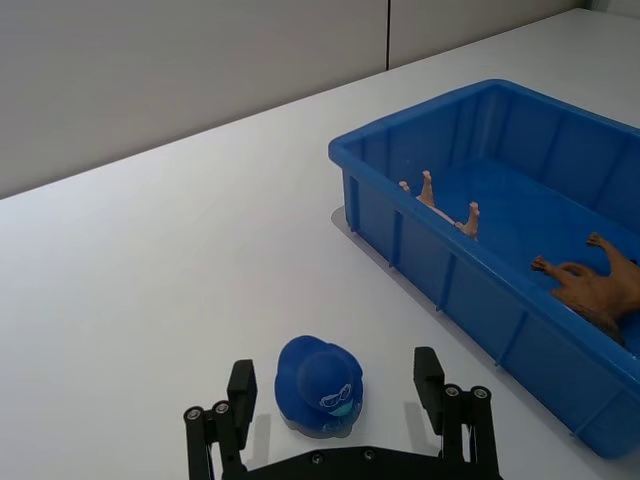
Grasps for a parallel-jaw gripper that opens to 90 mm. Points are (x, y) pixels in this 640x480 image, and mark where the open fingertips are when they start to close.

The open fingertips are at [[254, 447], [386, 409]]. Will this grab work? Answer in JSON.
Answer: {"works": false, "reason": "slips"}

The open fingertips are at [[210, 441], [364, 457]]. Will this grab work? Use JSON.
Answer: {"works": false, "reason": "slips"}

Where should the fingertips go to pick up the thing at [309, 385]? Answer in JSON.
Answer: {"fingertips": [[254, 391], [381, 378]]}

